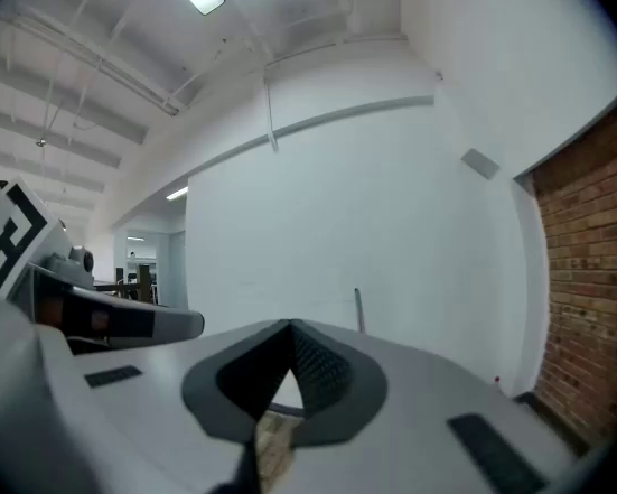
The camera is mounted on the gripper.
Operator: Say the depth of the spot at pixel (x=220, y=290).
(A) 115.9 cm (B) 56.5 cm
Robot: A
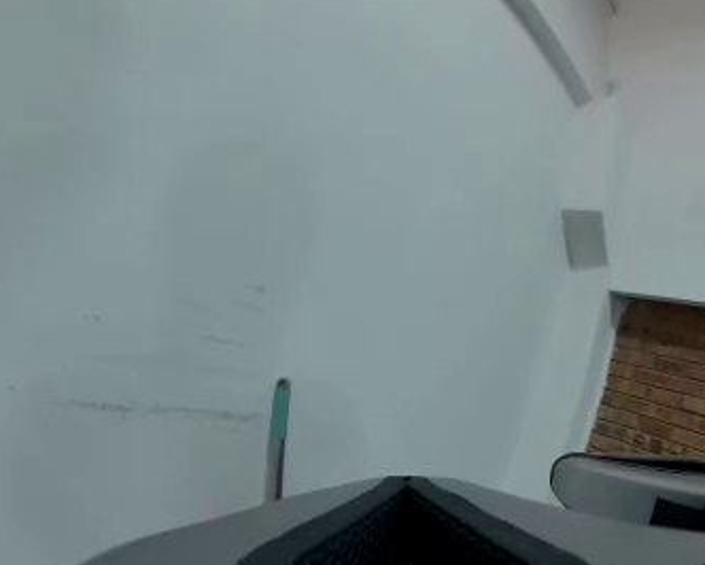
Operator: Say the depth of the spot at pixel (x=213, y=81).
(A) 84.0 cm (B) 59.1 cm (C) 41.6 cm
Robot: C
